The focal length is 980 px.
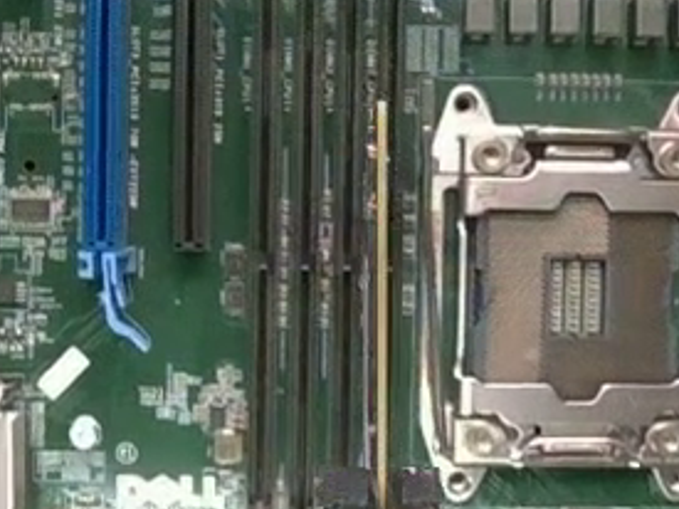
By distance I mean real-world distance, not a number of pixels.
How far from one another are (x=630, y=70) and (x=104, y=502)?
0.171 meters

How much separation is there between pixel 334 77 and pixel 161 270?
64 mm

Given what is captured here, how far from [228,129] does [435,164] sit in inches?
2.04

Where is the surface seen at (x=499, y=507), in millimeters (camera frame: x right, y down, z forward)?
(41, 64, 250)

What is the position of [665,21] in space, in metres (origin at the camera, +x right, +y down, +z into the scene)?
(0.080, -0.057, 0.237)

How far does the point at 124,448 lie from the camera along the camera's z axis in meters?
0.244

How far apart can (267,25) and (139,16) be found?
0.032 m

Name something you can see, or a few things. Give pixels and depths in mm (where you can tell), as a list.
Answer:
- ram (383, 337)
- empty CPU socket (574, 290): 246 mm

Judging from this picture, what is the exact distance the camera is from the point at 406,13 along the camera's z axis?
0.235 m

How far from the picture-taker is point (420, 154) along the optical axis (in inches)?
9.49

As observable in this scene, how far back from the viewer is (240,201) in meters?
0.241

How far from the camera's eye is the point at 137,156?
23.9 centimetres

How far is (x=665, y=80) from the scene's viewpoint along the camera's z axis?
0.244m

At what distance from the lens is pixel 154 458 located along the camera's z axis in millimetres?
245

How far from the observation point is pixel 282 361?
24.3 centimetres
